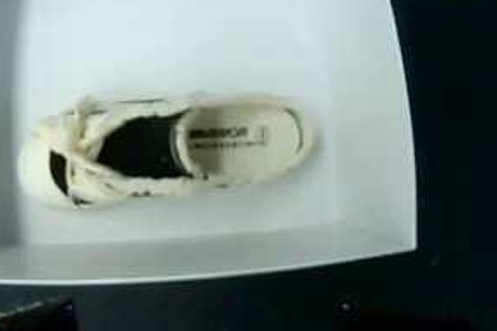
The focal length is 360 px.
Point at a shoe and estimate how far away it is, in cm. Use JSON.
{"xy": [105, 151], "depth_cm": 28.5}
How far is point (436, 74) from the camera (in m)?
0.346
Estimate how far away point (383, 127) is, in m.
0.238
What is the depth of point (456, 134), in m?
0.347
